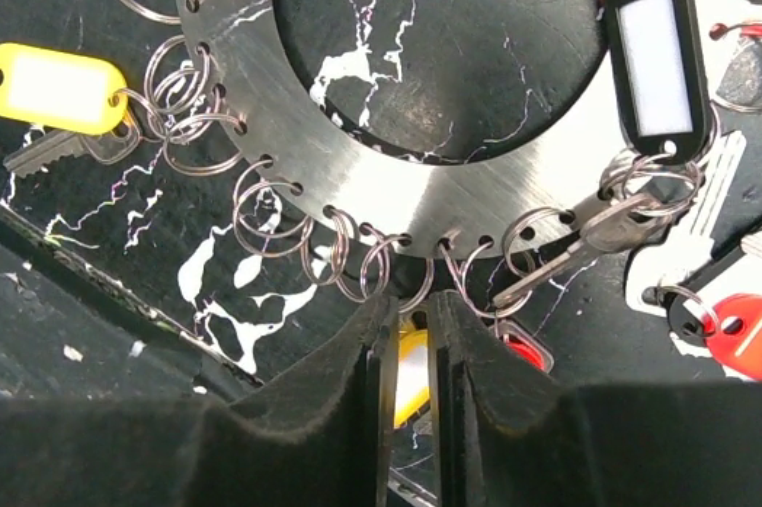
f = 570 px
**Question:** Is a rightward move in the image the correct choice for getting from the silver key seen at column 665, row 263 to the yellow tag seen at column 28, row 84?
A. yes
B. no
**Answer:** B

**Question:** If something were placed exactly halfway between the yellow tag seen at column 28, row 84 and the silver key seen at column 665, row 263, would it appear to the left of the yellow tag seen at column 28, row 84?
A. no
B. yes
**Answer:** A

